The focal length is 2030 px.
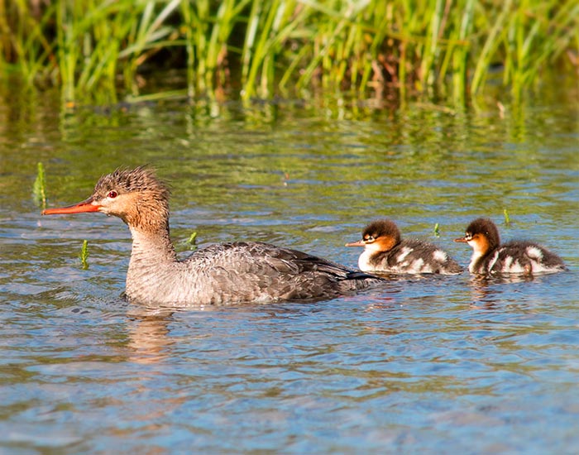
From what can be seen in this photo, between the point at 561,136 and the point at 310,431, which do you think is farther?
the point at 561,136

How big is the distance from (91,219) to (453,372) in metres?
9.54

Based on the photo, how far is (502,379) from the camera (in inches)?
434

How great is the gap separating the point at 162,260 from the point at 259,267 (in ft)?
2.75

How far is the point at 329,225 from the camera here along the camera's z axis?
747 inches

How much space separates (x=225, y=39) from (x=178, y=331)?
18.5 meters

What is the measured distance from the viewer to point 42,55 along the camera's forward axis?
33.5 m

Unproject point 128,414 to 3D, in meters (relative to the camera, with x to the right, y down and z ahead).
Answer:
(-0.82, 0.96, 10.39)

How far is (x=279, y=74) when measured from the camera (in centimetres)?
3787

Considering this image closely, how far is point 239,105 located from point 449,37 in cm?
348

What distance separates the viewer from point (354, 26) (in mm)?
29375

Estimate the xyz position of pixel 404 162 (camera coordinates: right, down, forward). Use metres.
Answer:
(1.34, -0.76, 23.80)

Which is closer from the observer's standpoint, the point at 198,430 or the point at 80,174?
the point at 198,430

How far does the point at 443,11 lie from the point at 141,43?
4480 mm

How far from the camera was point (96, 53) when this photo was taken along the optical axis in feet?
98.1

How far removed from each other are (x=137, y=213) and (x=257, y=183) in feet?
21.3

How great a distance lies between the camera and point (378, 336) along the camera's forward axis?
12758 mm

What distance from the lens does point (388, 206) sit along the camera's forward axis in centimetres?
2012

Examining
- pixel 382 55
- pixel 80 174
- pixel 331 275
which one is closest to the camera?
pixel 331 275

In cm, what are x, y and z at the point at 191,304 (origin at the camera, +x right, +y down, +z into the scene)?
(-72, 56, 1488)

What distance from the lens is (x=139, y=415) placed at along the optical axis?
10359 millimetres

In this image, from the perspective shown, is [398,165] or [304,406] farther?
[398,165]

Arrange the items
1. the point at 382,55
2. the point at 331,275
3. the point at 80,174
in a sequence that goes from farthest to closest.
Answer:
1. the point at 382,55
2. the point at 80,174
3. the point at 331,275
